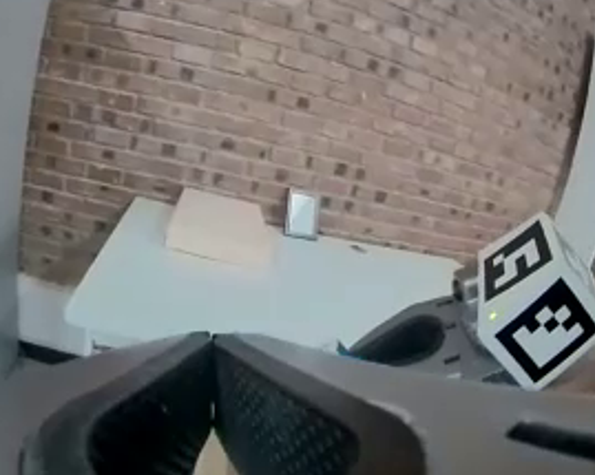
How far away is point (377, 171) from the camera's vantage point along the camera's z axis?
3.741ft

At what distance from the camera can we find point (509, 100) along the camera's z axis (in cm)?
121.4

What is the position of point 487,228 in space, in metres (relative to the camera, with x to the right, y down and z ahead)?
(0.809, -0.017, 1.415)

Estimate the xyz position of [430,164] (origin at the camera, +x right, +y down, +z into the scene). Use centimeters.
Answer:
(48.3, -24.7, 119.8)

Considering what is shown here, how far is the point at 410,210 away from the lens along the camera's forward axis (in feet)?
4.09

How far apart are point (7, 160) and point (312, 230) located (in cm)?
90.8

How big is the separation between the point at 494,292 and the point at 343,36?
3.139 feet

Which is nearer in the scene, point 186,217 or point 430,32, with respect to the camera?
point 186,217

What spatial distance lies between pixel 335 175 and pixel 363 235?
0.26 metres

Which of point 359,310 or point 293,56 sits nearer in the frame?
point 359,310

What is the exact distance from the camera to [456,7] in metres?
1.00

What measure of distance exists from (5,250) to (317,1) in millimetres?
1190

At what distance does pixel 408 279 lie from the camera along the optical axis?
3.465ft

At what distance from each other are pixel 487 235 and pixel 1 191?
175.2 cm

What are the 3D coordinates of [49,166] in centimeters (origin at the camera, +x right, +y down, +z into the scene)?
(-73.8, -19.5, 80.7)

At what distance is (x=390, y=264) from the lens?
1130 millimetres

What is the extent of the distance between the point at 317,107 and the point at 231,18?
37.2 centimetres

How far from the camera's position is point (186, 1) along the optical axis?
748mm

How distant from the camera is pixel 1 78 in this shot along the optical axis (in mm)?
484

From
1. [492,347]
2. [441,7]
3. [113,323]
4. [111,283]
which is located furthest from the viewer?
[441,7]

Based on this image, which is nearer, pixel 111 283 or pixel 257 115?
pixel 111 283

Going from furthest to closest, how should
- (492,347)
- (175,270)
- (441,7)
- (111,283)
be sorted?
(441,7)
(175,270)
(111,283)
(492,347)

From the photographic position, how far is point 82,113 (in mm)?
780
